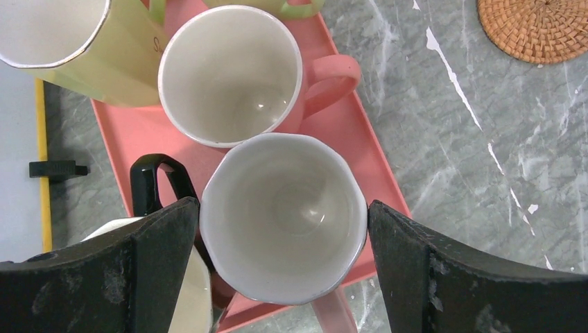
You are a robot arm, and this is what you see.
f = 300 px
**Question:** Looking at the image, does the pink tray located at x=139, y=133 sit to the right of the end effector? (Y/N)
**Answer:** N

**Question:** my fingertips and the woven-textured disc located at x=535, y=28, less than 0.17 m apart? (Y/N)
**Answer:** N

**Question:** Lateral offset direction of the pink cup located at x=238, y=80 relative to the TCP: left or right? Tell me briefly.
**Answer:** Easy: left.

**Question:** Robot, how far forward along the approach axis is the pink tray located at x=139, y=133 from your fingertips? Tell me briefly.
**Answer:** 0.116 m from the fingertips.

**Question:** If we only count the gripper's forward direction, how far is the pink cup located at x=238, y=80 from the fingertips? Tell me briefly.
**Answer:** The pink cup located at x=238, y=80: 0.116 m.

